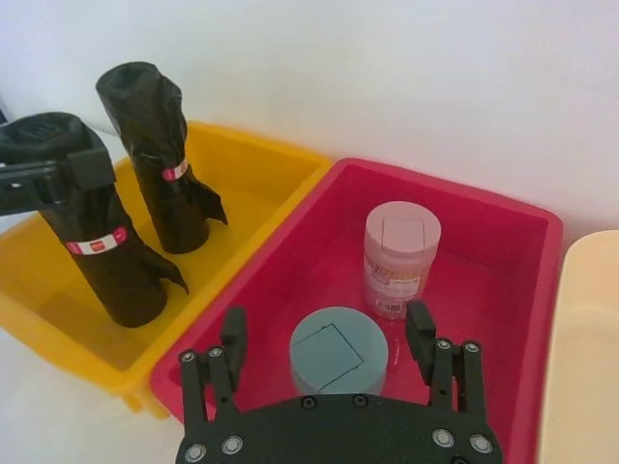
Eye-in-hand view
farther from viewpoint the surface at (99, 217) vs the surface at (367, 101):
surface at (367, 101)
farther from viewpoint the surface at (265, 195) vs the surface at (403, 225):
surface at (265, 195)
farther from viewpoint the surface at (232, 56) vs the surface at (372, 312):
surface at (232, 56)
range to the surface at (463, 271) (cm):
32.4
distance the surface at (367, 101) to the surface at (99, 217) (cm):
21.8
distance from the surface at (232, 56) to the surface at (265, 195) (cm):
13.6
